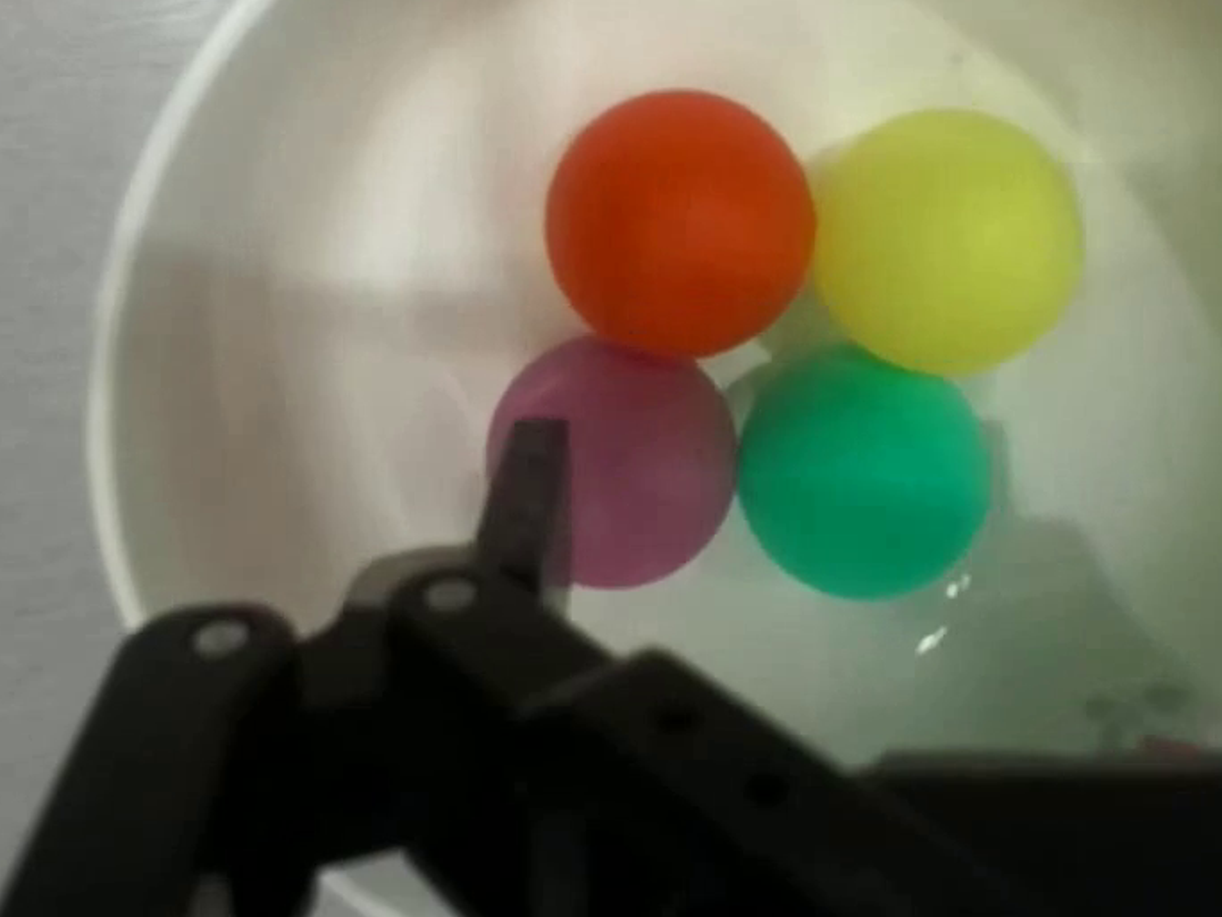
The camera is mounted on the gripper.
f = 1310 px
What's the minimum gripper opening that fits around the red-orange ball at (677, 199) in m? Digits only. 0.038
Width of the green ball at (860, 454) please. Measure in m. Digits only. 0.038
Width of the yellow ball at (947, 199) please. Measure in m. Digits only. 0.038
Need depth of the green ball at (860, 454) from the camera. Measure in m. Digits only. 0.196
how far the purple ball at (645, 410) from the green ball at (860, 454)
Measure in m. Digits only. 0.033
